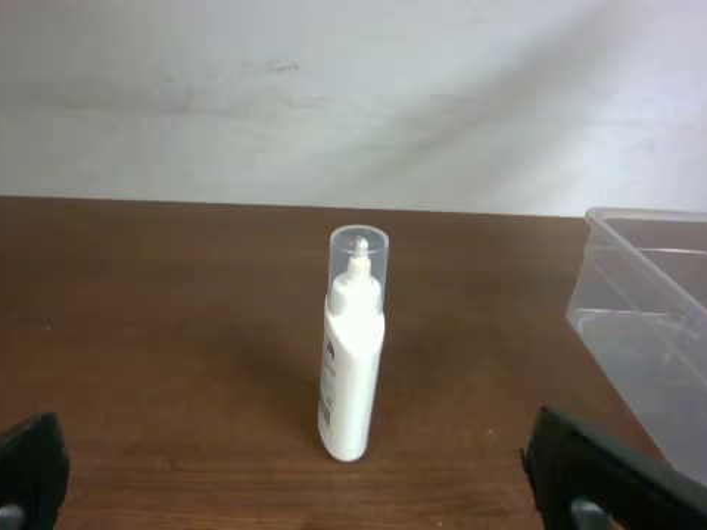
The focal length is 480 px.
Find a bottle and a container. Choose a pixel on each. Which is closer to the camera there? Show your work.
Bottle: pixel (354, 318), depth ~ 24.5 cm
Container: pixel (669, 314), depth ~ 29.0 cm
Comparison: 24.5 < 29.0
Closer: bottle
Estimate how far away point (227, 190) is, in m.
0.62
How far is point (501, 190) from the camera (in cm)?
60.9
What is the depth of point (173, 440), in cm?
29.9
